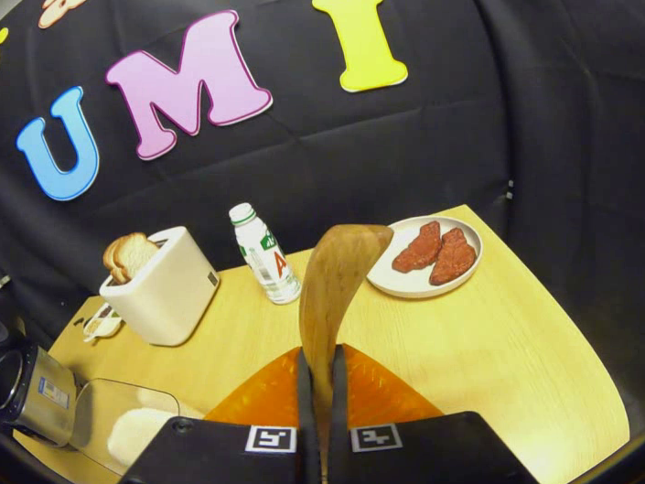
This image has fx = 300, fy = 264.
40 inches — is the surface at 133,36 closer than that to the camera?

Yes.

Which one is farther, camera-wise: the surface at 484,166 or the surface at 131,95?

The surface at 484,166.

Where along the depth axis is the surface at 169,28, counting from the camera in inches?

17.5 inches.

